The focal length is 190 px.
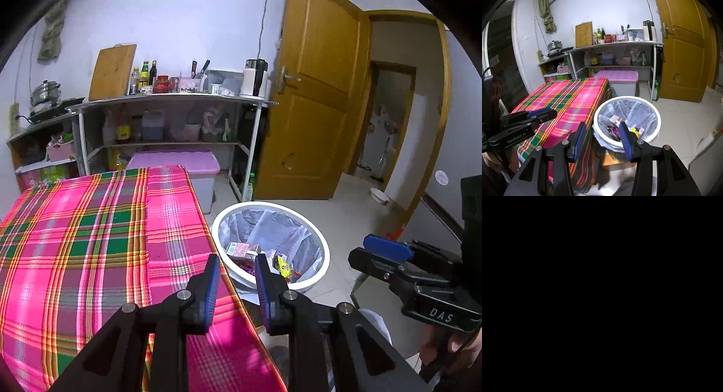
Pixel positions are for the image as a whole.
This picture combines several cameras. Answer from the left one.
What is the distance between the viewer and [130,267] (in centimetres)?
21.5

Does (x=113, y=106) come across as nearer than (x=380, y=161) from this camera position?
Yes

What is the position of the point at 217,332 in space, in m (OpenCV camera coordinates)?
(-0.022, 0.131, 0.169)

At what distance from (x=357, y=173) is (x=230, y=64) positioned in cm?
254.8

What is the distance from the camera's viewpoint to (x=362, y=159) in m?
2.49

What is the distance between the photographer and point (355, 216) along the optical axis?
1.46 meters

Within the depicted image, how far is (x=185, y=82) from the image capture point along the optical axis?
39.11 inches

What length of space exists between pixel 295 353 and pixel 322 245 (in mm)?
355

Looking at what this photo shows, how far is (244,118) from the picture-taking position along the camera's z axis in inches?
49.04

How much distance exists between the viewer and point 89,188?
35.3cm

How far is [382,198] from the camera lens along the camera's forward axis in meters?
1.81

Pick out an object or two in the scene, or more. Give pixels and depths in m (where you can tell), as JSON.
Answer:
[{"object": "yellow wrapper", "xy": [283, 267], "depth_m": 0.382}, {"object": "yellow door", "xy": [310, 126], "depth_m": 1.160}, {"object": "white trash bin", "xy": [319, 250], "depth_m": 0.365}, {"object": "pink-lidded storage box", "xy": [183, 163]}, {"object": "pink carton", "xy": [240, 249], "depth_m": 0.385}]

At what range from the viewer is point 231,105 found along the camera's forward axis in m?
1.20

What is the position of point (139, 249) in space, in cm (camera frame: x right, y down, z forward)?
(-14.9, 5.7, 24.5)

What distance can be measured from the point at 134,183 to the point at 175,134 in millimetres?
875

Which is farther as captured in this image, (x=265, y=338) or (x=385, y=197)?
(x=385, y=197)

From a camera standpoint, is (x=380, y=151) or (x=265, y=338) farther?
(x=380, y=151)

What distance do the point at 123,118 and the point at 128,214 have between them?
1055 millimetres
